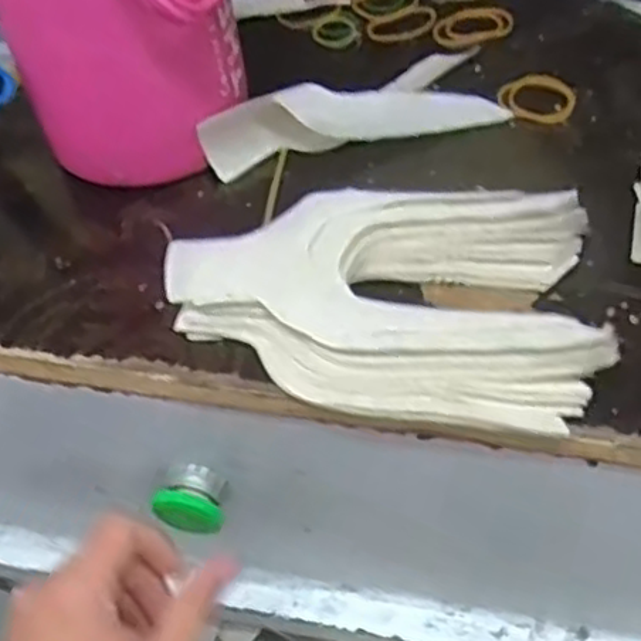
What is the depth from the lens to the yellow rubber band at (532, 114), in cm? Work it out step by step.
Edge pixels: (500, 88), (574, 109)
Physical size parallel to the image plane ~ 4.5 cm
Size in the image = sqrt((574 - 500)**2 + (109 - 88)**2) = 77 px
Focal length ~ 880 px
Distance from the camera = focal length * physical size / size in the image = 880 * 4.5 / 77 = 51.4 cm
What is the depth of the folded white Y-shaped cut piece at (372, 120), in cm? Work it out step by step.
Edge pixels: (209, 164), (494, 102)
Physical size parallel to the image plane ~ 16.8 cm
Size in the image = sqrt((494 - 209)**2 + (164 - 102)**2) = 292 px
Distance from the camera = focal length * physical size / size in the image = 880 * 16.8 / 292 = 50.6 cm
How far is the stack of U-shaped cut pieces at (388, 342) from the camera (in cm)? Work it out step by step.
Edge pixels: (175, 328), (616, 334)
Physical size parallel to the image plane ~ 20.2 cm
Size in the image = sqrt((616 - 175)**2 + (334 - 328)**2) = 441 px
Distance from the camera = focal length * physical size / size in the image = 880 * 20.2 / 441 = 40.3 cm
